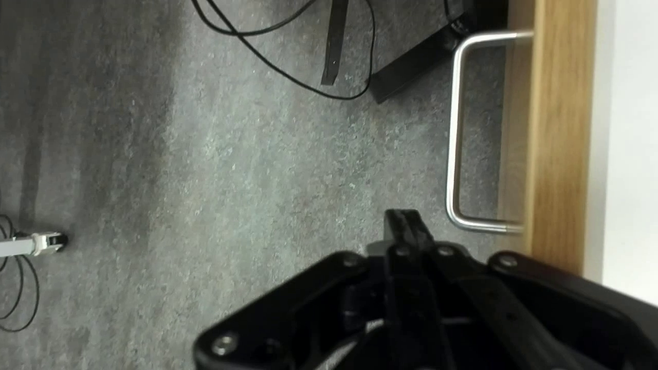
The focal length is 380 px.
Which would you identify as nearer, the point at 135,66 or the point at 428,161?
the point at 428,161

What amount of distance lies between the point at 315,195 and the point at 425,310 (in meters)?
0.999

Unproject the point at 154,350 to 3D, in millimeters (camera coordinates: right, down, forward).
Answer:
(-586, 553, 1262)

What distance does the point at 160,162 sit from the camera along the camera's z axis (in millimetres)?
1272

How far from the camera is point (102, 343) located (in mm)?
1349

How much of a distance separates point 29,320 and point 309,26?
1563 mm

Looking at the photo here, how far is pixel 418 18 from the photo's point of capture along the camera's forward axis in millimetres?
1000

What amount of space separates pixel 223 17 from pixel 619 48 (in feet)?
3.884

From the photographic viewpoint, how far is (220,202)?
1.189m

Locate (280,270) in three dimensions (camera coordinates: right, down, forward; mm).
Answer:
(-148, 252, 1118)

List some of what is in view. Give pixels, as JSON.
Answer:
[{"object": "metal bar handle", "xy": [453, 128]}]

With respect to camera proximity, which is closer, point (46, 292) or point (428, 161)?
point (428, 161)

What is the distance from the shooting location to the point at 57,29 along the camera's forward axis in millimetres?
1469

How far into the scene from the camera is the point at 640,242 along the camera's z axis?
187 millimetres

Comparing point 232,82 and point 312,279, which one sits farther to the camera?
point 232,82

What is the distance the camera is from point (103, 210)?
1363 mm

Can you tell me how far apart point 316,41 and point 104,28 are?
0.841 meters

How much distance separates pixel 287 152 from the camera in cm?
112.1
